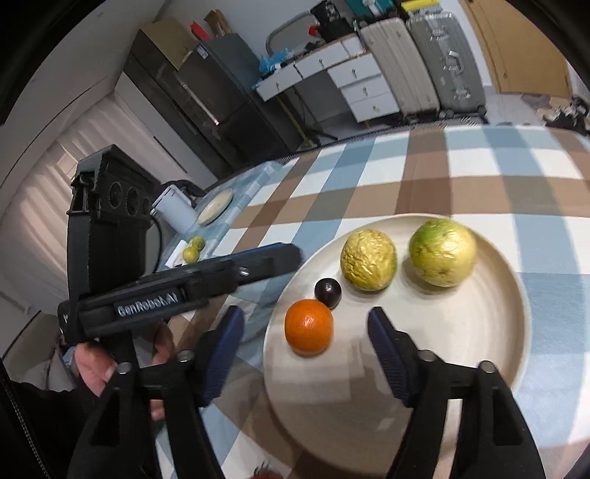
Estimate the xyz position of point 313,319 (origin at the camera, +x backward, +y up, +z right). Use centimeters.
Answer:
(-15.6, -4.6, 0.6)

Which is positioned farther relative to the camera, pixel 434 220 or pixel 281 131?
pixel 281 131

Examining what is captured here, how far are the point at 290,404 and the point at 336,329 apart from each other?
0.239ft

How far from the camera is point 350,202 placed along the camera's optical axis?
285mm

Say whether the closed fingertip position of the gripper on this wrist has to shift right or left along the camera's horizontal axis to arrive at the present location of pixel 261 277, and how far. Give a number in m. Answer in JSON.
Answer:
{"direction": "left", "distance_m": 0.028}

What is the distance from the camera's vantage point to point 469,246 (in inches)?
4.68

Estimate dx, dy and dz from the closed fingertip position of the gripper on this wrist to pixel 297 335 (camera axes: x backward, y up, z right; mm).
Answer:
(-29, -22, -7)

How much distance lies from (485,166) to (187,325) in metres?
0.476

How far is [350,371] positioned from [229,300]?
20.0cm

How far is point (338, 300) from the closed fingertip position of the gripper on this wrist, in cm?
5.9

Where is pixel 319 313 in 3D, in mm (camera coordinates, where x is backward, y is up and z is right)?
(-158, -42, 10)

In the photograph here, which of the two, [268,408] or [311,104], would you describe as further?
[311,104]

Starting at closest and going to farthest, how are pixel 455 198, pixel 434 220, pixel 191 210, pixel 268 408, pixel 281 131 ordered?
pixel 434 220 → pixel 268 408 → pixel 455 198 → pixel 191 210 → pixel 281 131

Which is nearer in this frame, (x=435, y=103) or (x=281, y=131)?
(x=435, y=103)

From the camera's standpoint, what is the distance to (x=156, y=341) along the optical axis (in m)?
0.134

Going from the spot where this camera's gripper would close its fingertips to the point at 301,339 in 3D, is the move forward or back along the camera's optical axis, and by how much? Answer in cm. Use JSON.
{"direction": "forward", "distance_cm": 2.8}

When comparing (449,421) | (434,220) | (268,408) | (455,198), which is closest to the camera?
(449,421)

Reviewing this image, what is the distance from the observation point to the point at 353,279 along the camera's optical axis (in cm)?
16.8

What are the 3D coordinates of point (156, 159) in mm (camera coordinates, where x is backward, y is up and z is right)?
(-2527, 1376, -2141)

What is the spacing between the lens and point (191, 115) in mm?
1924

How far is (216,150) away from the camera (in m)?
2.310

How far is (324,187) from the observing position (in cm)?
34.7

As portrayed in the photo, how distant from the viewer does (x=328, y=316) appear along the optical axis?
6.30 inches

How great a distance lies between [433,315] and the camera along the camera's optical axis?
14.2 centimetres

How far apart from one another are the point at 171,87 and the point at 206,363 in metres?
2.788

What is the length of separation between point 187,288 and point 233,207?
2.418ft

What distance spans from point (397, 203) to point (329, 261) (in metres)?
0.106
